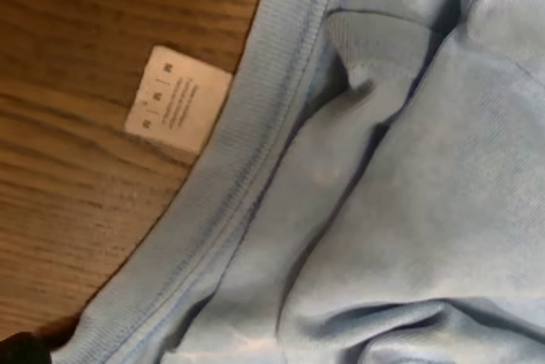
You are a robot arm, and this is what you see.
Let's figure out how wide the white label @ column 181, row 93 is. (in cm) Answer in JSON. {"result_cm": 2.2}
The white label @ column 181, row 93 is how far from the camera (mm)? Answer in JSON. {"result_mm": 146}
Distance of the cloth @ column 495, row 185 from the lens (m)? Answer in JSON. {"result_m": 0.144}
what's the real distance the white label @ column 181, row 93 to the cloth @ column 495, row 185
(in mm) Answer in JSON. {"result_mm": 90}
